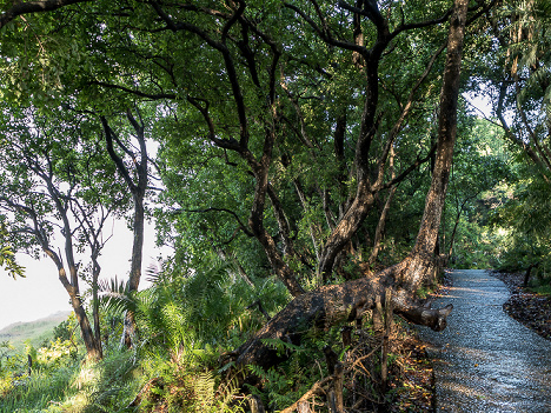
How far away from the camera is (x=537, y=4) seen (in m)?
8.67

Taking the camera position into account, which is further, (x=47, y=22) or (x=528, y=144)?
(x=528, y=144)

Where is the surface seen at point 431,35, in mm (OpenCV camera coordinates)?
(4238, -4593, 10051)

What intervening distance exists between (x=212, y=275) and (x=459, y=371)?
4.00 meters

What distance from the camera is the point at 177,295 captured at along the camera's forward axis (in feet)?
19.9

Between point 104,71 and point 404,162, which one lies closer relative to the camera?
point 104,71

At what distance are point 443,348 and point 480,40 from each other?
347 inches

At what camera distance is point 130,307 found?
5642mm

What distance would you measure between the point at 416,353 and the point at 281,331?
280 centimetres

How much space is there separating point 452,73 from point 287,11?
4385 mm

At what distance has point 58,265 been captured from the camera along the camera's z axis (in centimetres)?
1244

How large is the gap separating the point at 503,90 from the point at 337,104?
559 cm

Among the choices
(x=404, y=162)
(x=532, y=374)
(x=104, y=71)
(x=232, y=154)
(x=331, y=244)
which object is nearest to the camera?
(x=532, y=374)

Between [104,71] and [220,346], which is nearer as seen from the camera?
[220,346]

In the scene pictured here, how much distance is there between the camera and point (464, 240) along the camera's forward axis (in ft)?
99.5

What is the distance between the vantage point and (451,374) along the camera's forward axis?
4984 millimetres

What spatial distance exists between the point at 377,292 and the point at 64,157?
1115 centimetres

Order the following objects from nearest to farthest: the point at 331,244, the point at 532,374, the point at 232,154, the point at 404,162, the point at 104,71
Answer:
the point at 532,374 < the point at 104,71 < the point at 331,244 < the point at 232,154 < the point at 404,162

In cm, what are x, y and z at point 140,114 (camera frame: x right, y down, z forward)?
(-484, -329, 1377)

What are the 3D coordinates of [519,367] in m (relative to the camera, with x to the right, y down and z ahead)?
(3.55, 2.34, 5.10)

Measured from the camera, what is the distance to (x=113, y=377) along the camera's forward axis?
638 cm

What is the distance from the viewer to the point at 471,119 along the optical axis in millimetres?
13238

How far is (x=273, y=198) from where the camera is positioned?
422 inches
